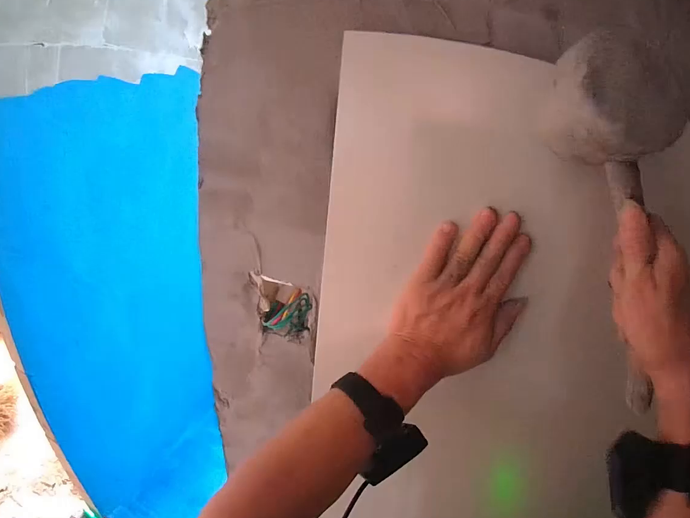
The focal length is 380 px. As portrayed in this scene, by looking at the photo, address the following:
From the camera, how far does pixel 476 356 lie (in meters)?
0.333

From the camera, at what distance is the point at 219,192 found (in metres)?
0.400

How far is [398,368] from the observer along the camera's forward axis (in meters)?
0.331

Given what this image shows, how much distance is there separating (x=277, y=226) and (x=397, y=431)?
0.241 m

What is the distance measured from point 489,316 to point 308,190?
0.216m

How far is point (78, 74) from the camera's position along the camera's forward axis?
2.451 ft

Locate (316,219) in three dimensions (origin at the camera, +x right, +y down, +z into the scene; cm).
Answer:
(-3.0, -4.1, 38.8)

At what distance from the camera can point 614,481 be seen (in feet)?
0.600

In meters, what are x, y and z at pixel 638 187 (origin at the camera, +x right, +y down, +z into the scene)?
(0.208, -0.056, 0.202)

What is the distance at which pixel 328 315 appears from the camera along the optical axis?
0.392 m

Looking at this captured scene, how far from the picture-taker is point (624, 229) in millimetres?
202

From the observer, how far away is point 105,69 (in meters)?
0.828

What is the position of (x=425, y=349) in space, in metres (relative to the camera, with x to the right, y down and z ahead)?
(0.075, 0.081, 0.332)

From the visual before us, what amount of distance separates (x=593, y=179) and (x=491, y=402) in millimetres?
266

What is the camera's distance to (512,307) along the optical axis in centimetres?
33.3
